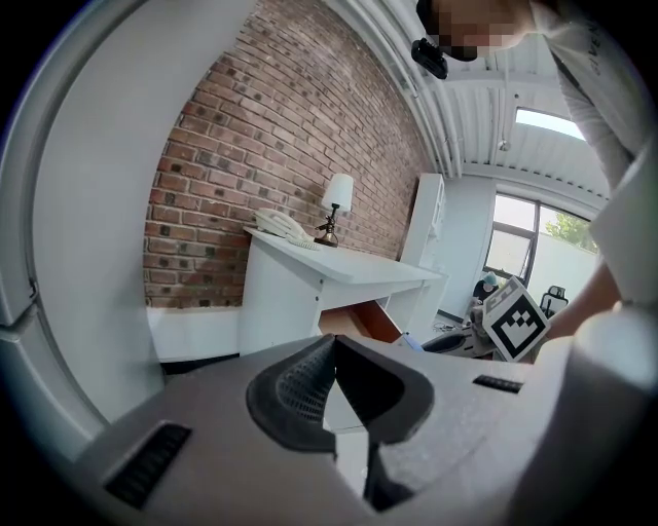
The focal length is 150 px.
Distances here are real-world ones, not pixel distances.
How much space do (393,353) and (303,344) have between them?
0.06 meters

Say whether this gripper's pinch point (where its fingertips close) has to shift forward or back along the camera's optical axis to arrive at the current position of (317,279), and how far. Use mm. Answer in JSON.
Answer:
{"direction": "forward", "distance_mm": 161}

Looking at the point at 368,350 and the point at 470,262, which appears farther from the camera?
the point at 470,262

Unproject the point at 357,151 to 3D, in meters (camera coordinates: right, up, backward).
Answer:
(0.178, 0.742, -0.921)

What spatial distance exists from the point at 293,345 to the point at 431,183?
2150mm

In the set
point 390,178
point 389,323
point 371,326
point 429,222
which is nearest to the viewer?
point 389,323

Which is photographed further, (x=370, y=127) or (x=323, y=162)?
(x=370, y=127)

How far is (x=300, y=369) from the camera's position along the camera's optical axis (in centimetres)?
7.2

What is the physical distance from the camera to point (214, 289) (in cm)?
58.7

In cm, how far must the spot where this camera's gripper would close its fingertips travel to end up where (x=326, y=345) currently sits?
1.8

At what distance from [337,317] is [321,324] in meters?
0.08

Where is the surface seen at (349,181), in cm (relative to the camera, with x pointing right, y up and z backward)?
(9.2, 40.5, -73.7)

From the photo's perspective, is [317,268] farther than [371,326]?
No

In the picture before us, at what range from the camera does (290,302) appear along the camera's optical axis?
12.91 inches

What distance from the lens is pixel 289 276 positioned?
1.106ft

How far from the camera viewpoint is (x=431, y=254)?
213.1 cm

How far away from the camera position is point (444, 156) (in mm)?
1772

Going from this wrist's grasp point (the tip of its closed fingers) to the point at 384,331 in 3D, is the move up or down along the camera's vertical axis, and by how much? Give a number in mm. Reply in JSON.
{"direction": "down", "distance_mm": 179}

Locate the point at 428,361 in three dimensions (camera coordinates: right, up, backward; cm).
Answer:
(5.1, -5.3, -6.5)

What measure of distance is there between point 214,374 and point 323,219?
0.90 metres

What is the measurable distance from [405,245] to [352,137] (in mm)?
1330

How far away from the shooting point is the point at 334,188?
0.73m

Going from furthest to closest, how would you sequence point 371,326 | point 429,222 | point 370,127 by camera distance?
point 429,222
point 370,127
point 371,326

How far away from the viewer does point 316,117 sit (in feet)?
2.14

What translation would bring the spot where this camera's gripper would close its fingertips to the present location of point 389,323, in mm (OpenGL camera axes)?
(178, -147, -352)

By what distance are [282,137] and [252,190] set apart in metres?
0.29

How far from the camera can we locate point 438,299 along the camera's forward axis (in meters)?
1.43
